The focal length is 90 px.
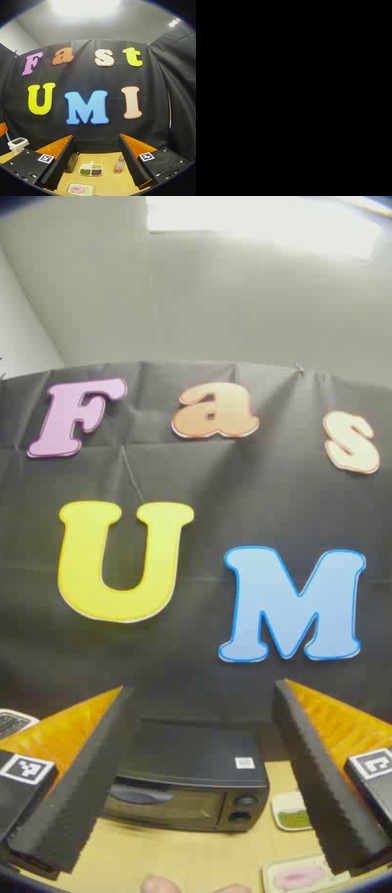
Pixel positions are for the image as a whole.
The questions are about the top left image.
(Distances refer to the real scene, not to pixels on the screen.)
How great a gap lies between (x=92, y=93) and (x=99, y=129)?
1.090 ft

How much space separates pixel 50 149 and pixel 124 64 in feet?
2.737

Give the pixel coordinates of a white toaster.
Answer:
(18, 144)

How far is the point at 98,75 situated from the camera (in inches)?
27.78

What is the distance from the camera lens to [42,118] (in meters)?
0.637

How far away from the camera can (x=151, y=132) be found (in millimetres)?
644

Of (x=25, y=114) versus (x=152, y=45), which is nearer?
(x=25, y=114)

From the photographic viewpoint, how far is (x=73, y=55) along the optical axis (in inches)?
28.60

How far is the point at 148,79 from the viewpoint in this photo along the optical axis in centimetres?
71.2

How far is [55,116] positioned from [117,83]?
60.4 cm

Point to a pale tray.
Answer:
(88, 186)

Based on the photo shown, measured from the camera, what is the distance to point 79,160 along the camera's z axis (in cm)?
51.7

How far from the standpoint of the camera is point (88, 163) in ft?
1.521

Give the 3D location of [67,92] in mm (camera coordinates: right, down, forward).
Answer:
(-249, -47, 677)

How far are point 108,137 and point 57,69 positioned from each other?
821 mm

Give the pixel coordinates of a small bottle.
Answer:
(119, 165)

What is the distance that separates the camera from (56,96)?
0.671 m

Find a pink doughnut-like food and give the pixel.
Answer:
[78, 189]

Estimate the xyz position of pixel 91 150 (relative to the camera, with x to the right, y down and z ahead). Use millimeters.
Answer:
(-49, 526, 640)

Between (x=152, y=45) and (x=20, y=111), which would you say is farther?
(x=152, y=45)
